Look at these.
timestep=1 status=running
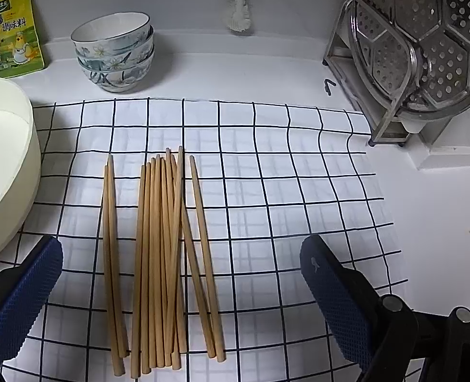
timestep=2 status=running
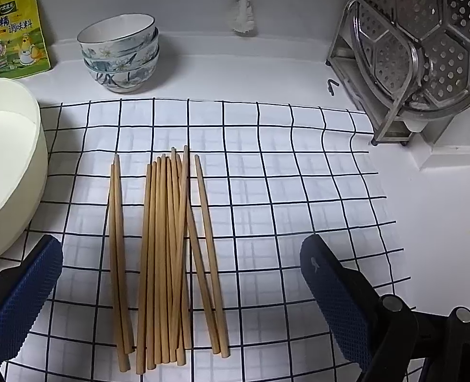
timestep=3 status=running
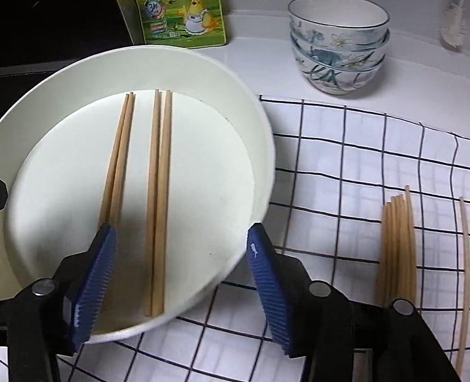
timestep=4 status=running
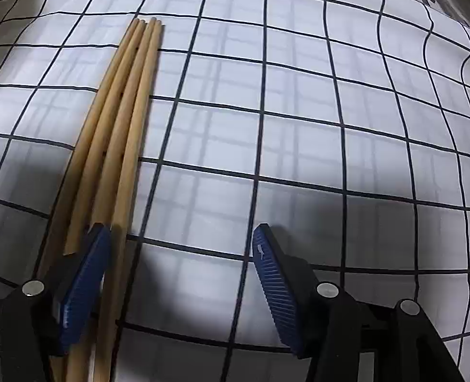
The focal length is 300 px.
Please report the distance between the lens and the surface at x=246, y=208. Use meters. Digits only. 0.136
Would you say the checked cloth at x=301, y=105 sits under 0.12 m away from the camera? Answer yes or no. No.
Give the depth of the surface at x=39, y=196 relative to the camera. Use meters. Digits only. 0.124
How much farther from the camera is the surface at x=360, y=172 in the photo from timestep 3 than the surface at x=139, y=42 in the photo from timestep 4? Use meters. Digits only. 0.118
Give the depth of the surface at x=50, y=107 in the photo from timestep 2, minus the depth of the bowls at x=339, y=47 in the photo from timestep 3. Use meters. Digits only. 0.103
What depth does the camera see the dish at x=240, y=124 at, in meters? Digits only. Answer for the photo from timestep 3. 0.268
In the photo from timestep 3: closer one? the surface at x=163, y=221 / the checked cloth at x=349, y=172 surface at x=163, y=221
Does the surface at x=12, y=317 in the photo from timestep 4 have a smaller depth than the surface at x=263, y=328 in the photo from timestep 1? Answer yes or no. Yes.
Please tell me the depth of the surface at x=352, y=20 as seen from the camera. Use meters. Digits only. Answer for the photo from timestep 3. 0.296
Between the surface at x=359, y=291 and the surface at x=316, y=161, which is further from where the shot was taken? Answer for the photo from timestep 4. surface at x=316, y=161
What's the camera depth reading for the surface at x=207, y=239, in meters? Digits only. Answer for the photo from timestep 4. 0.128
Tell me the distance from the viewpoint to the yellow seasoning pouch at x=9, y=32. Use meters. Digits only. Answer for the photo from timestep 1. 0.345
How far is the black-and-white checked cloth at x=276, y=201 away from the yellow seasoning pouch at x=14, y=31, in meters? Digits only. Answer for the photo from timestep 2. 0.515
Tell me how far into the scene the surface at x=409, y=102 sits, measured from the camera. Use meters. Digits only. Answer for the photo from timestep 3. 0.331
